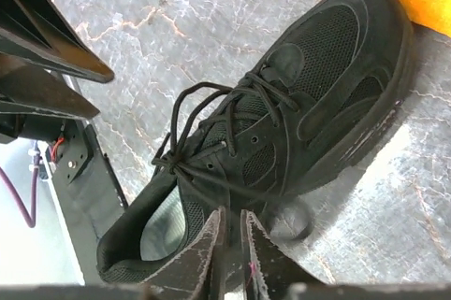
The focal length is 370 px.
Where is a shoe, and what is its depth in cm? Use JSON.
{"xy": [299, 121], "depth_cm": 22.2}
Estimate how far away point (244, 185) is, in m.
0.229
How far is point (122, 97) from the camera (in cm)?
46.9
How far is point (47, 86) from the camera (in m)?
0.251
